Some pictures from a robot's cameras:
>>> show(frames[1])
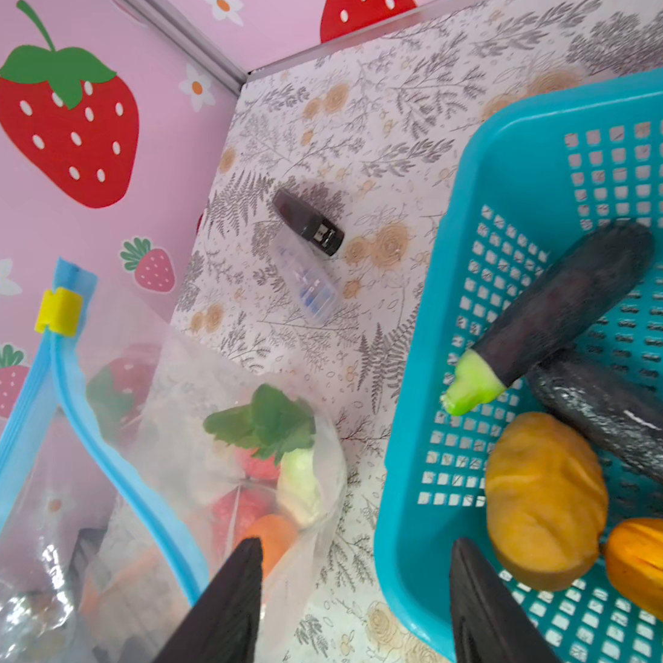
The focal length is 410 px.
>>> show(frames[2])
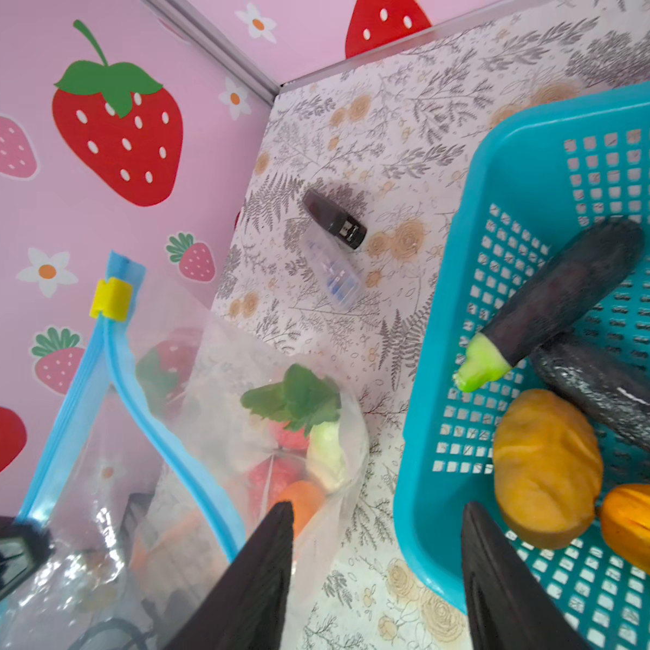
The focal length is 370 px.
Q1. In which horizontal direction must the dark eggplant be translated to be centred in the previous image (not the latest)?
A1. left

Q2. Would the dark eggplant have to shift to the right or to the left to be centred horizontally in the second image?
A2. left

